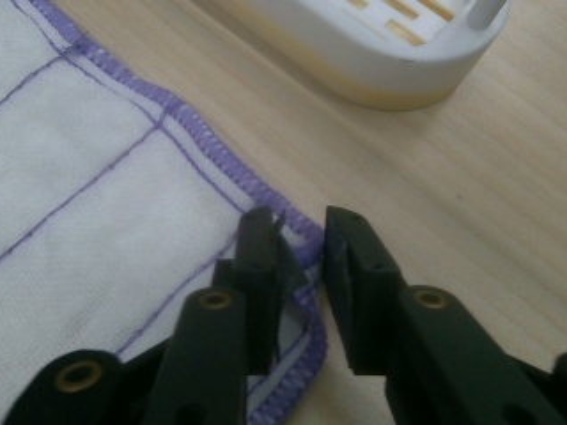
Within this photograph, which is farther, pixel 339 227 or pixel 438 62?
pixel 438 62

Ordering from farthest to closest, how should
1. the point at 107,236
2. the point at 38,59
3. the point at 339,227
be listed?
the point at 38,59
the point at 107,236
the point at 339,227

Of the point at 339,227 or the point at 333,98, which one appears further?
the point at 333,98

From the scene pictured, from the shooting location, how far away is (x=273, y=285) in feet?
0.24

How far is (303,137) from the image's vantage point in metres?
0.13

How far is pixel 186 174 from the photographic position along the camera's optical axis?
0.12m

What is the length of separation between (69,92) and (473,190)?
0.459ft

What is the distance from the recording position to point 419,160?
0.13 m

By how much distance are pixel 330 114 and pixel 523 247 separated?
0.07m

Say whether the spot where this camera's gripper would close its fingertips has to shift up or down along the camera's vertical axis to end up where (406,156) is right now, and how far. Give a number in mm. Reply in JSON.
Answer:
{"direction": "up", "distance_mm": 25}

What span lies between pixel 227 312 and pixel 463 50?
0.10m

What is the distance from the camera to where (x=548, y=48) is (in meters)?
0.15

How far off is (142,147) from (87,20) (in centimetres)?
6.1

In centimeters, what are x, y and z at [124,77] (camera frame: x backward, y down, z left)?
(-13.3, -4.8, 5.6)

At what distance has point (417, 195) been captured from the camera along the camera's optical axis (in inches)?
4.96

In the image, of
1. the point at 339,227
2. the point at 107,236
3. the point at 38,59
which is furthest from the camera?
the point at 38,59

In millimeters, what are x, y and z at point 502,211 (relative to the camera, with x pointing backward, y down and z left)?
(-126, 0, -70)

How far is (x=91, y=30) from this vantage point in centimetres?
13.9

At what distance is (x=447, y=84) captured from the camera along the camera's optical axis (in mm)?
128

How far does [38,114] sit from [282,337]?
109 millimetres

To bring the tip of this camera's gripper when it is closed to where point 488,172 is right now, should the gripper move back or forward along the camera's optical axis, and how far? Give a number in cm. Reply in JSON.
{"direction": "forward", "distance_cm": 1.8}

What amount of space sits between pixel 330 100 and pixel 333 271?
0.07 metres

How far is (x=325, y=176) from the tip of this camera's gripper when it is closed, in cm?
2.5

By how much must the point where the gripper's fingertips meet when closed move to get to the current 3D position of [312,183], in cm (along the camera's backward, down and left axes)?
(-1.2, -1.6, -0.6)

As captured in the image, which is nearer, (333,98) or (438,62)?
(438,62)

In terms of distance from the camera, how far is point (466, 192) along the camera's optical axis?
12.8 centimetres

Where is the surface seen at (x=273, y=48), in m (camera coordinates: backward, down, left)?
(-0.141, -0.060, 0.004)
